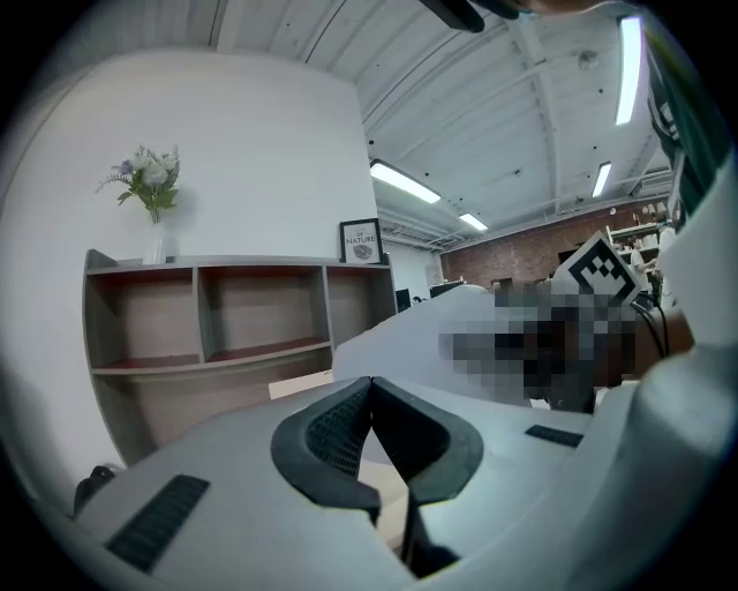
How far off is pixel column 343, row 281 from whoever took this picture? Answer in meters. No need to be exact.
0.65 meters

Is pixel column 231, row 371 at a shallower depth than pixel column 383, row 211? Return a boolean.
True

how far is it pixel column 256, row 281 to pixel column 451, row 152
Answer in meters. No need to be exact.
2.67 meters

